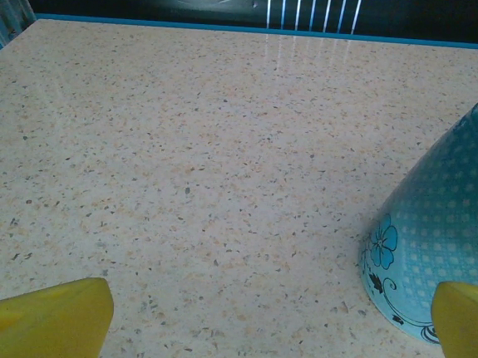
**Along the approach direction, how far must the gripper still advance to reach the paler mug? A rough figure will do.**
3 cm.

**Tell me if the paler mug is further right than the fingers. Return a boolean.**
True

